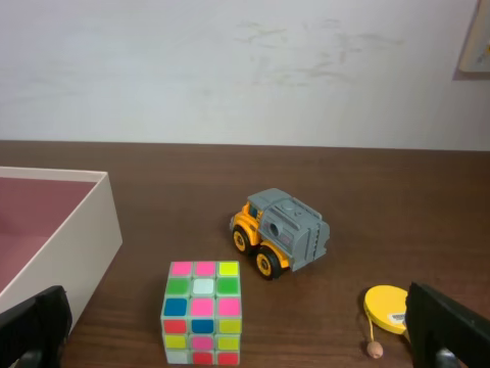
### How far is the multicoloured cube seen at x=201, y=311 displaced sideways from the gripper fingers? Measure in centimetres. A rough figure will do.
Estimate: 2 centimetres left.

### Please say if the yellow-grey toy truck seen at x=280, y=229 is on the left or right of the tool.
Right for the yellow-grey toy truck seen at x=280, y=229.

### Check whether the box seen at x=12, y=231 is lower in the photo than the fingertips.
No.

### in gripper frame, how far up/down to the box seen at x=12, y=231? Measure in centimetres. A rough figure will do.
Move the gripper 14 centimetres down.

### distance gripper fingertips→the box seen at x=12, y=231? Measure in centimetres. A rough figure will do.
Around 38 centimetres, I'd say.

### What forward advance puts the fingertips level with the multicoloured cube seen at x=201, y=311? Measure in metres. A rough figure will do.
Approximately 0.10 metres.

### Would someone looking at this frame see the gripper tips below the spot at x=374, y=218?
Yes.

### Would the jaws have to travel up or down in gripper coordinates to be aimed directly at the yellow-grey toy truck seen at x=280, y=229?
Move down.

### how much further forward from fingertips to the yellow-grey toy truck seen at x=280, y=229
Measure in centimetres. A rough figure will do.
Something like 19 centimetres.

